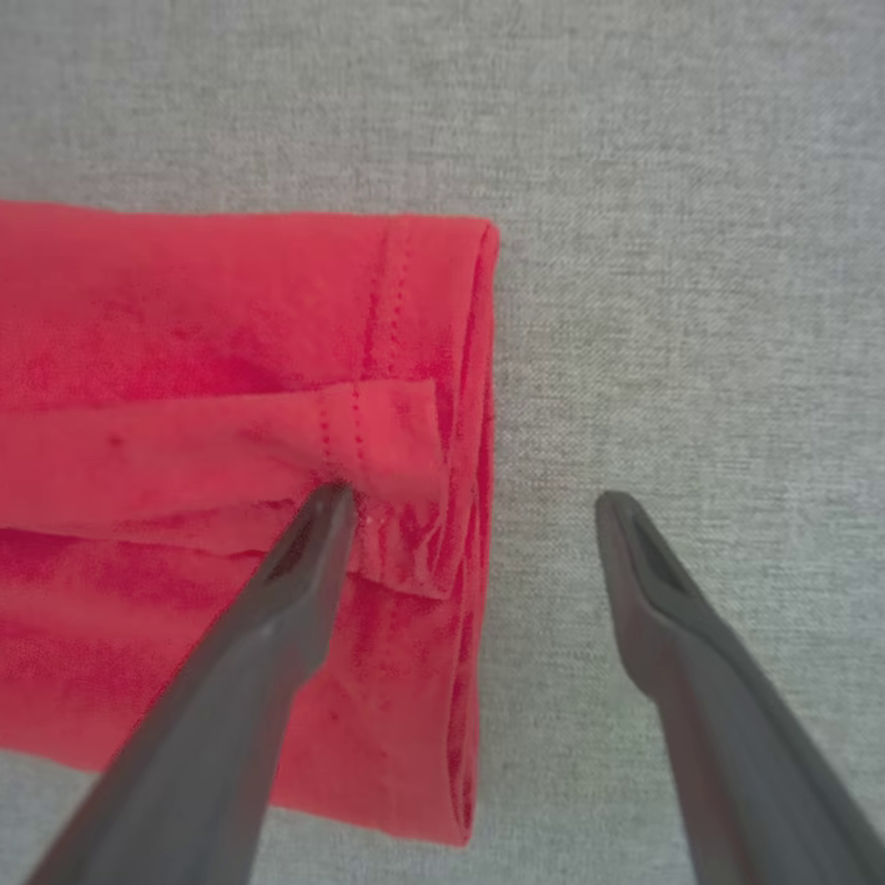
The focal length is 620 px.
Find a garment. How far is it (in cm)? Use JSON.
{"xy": [14, 403], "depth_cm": 11.6}
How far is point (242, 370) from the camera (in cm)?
11.2
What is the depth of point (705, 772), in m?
0.07
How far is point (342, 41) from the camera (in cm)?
12.0
